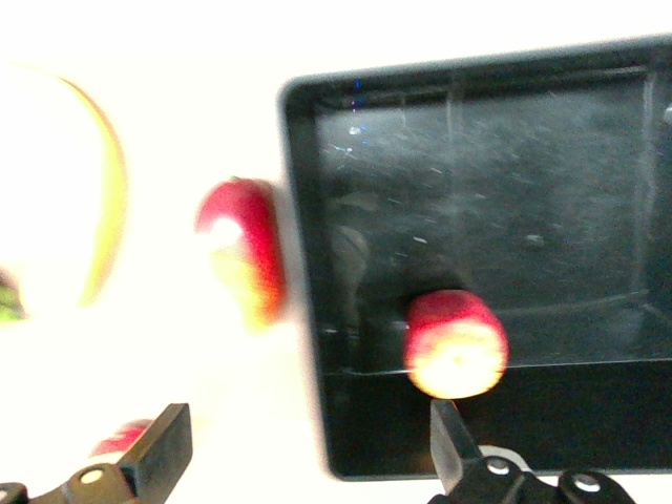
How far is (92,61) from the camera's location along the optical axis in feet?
0.90

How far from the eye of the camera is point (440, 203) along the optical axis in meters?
0.29

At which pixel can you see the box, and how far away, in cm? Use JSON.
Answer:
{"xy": [546, 189], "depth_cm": 28.7}

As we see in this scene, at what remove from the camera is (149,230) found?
314mm

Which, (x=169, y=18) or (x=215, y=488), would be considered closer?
(x=169, y=18)

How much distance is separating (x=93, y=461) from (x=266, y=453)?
0.471 ft

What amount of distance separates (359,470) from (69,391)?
0.933 ft

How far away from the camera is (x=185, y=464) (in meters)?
0.14

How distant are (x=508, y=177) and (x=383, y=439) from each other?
8.02 inches

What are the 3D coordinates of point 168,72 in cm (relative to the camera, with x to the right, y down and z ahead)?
(-11.7, -12.5, 27.6)

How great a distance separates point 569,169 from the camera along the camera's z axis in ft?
0.93

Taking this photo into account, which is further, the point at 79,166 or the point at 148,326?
the point at 148,326

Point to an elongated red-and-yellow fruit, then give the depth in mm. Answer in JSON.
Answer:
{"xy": [244, 263], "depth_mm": 261}

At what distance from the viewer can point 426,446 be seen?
0.897ft

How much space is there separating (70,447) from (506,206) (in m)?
0.46

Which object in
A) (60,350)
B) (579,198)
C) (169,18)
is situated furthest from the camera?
(60,350)

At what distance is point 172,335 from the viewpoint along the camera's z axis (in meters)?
0.34

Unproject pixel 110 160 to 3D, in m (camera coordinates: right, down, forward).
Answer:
(-0.166, -0.070, 0.293)

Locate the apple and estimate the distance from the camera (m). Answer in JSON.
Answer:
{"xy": [456, 343], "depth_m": 0.262}

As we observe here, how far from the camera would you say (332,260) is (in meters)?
0.31
